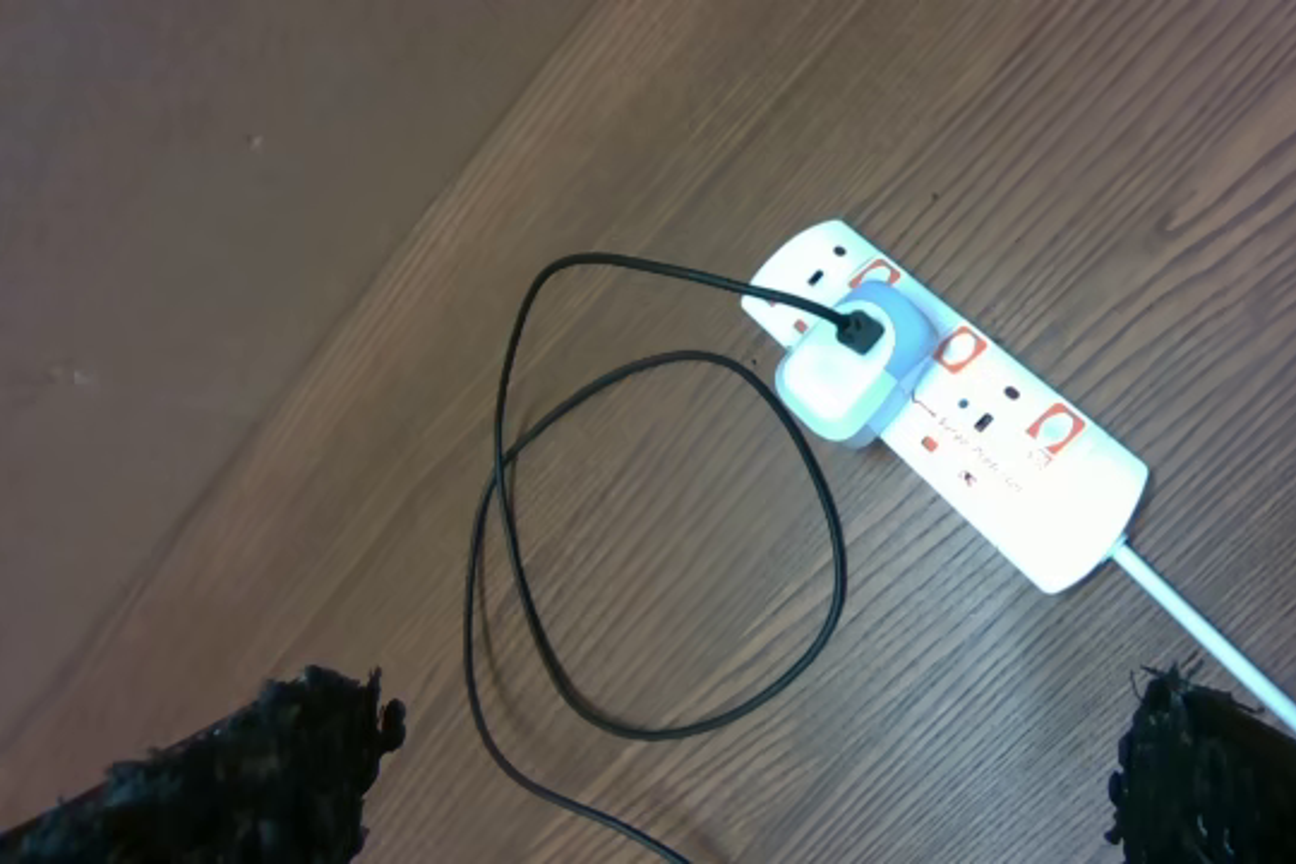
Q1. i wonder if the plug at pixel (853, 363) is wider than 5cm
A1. yes

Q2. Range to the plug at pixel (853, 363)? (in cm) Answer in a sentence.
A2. The camera is separated from the plug at pixel (853, 363) by 33.0cm.

